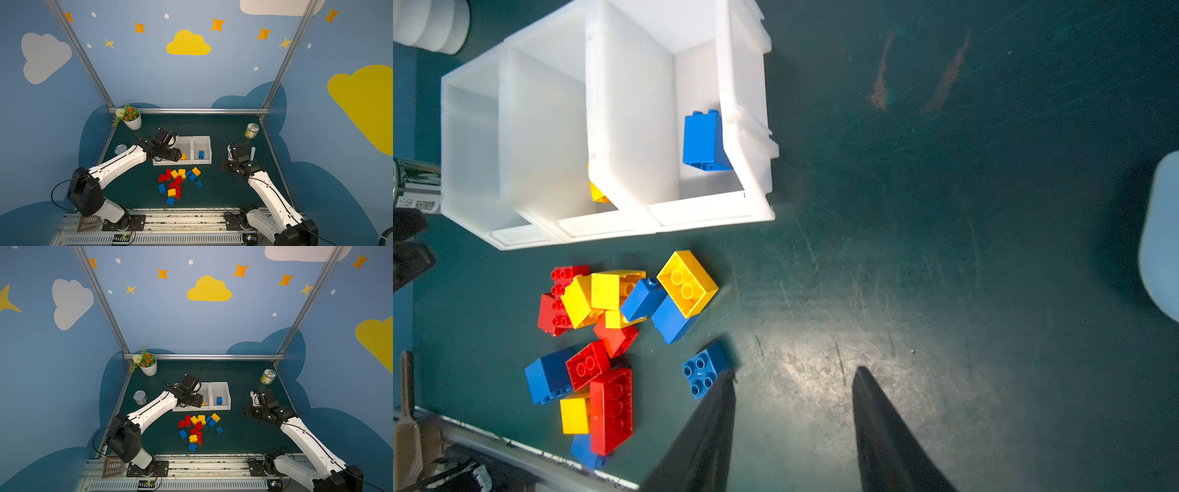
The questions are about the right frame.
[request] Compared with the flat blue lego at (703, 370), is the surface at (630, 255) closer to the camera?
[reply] no
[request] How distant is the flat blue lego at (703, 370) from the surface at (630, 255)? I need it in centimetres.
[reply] Estimated: 14.4 centimetres.
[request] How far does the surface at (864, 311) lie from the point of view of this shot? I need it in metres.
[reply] The depth is 0.215 metres.
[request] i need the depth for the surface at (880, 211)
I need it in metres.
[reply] Maybe 0.213 metres.
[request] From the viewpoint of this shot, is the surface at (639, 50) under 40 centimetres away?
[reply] yes
